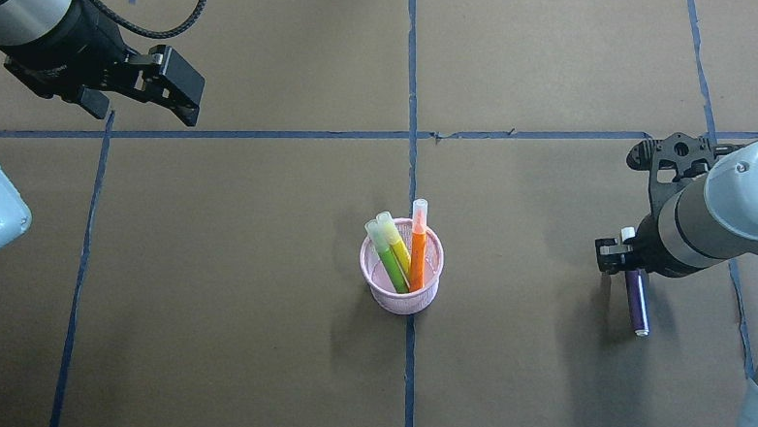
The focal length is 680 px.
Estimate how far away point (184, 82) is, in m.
0.56
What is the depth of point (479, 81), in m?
0.93
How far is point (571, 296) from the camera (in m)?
0.82
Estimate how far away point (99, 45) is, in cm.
50.1
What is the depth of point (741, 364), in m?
0.79
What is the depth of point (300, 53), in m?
0.94
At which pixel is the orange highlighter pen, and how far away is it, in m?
(418, 227), 0.740 m
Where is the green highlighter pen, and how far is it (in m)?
(377, 236), 0.742 m
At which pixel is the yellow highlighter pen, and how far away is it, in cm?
(393, 233), 75.0 cm
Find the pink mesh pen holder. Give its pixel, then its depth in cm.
(423, 302), 80.4 cm
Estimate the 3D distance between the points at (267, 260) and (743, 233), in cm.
54.1
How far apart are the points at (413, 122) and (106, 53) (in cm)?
45.1
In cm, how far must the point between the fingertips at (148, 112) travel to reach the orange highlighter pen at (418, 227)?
29.3
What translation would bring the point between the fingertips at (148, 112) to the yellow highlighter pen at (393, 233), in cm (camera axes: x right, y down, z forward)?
22.4, 11.7, 11.1
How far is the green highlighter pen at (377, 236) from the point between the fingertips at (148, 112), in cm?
26.1
